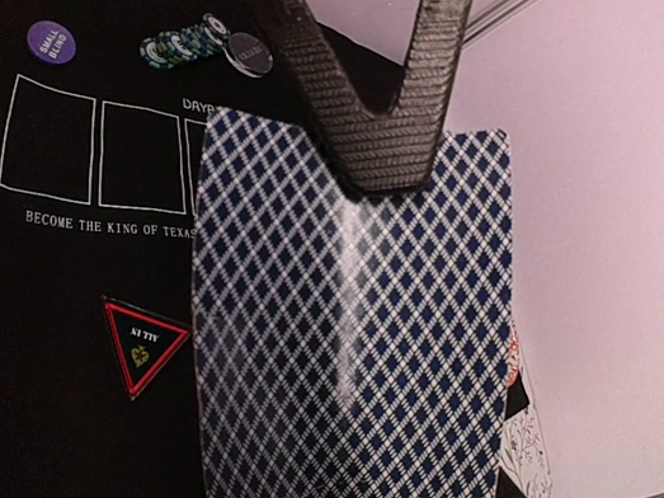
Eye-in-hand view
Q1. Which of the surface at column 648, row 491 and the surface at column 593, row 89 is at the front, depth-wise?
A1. the surface at column 648, row 491

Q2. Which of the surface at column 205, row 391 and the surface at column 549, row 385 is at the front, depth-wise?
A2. the surface at column 205, row 391

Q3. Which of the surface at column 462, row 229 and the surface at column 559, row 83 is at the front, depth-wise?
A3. the surface at column 462, row 229

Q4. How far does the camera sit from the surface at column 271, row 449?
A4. 64 millimeters

